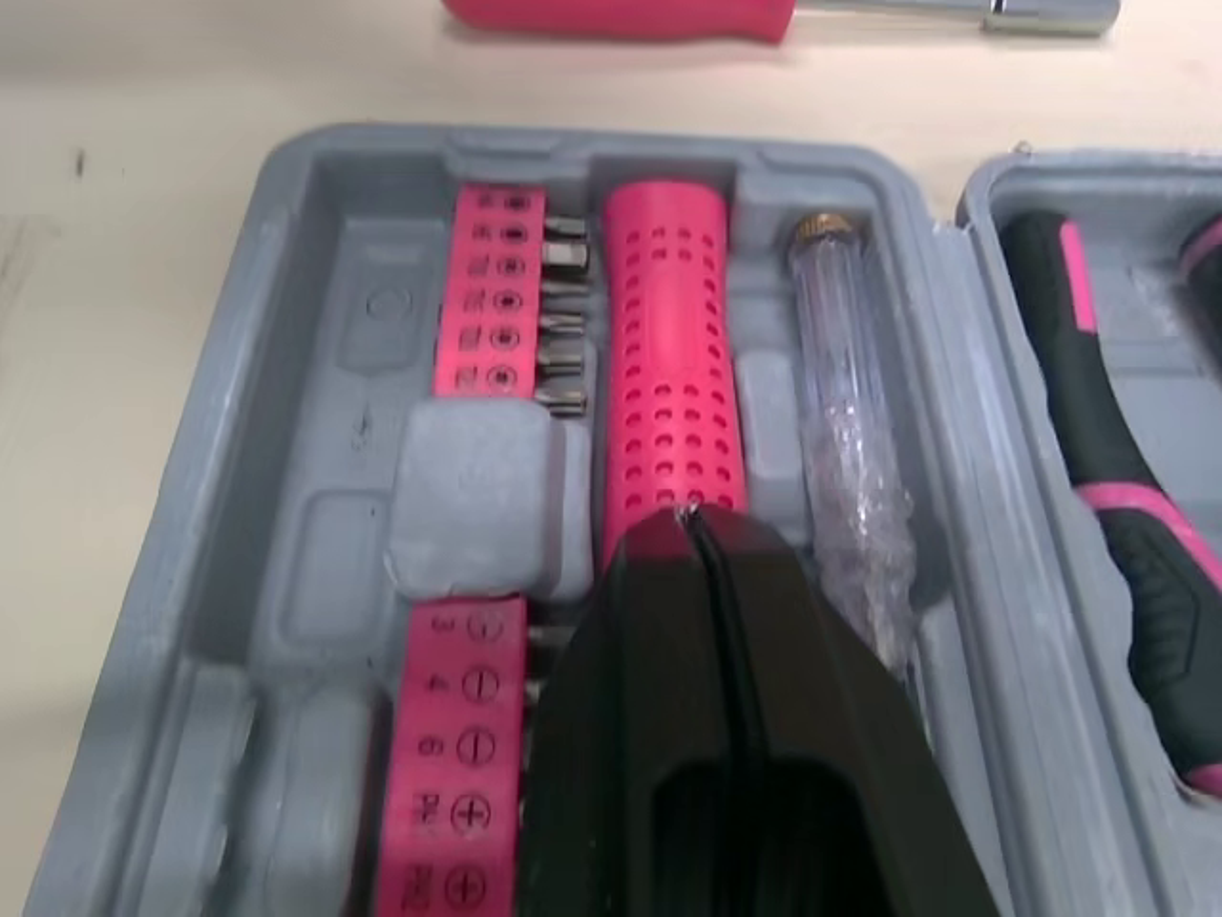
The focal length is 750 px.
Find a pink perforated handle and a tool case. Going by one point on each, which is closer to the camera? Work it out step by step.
Pink perforated handle: at (673, 409), depth ≈ 11.4 cm
Tool case: at (222, 793), depth ≈ 8.9 cm
Compare the depths: 8.9 < 11.4
Answer: tool case
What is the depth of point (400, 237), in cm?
14.6
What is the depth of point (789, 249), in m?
0.14
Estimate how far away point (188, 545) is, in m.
0.10
